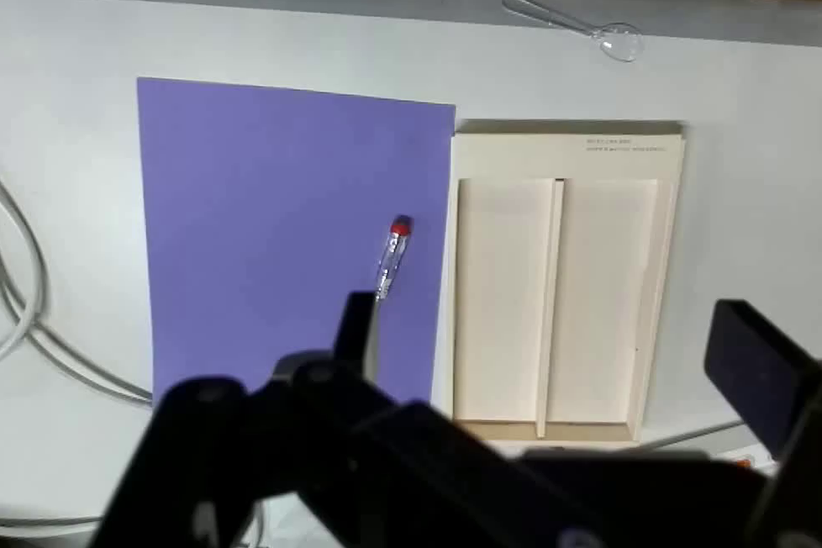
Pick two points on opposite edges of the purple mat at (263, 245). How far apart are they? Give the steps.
Real size ≈ 25.7 cm
Edge pixels: (146, 238), (442, 256)
Apparent size = √((442 - 146)² + (256 - 238)²) = 297 px
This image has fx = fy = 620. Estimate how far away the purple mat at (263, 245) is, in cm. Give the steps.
Depth = focal length × real size / apparent size = 620 × 25.7 / 297 = 53.6 cm
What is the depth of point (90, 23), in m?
0.49
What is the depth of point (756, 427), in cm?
13.7
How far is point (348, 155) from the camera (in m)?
0.52
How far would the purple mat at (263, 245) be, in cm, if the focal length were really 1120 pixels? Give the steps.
Depth = focal length × real size / apparent size = 1120 × 25.7 / 297 = 96.9 cm
